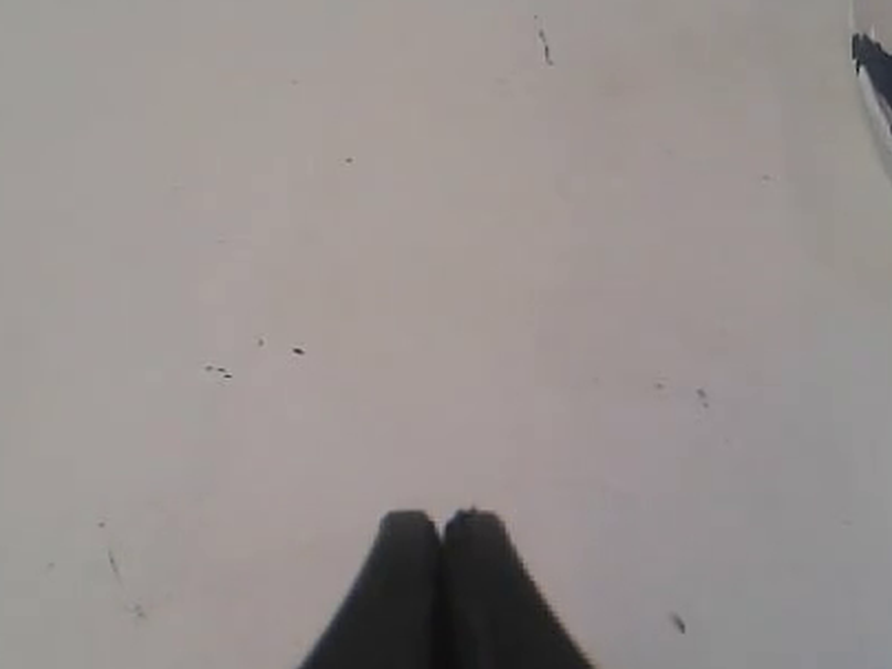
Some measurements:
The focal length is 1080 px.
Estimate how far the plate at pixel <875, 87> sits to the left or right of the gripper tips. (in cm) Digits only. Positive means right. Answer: 17.6
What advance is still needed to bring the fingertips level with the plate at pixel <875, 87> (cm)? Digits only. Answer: 33.3
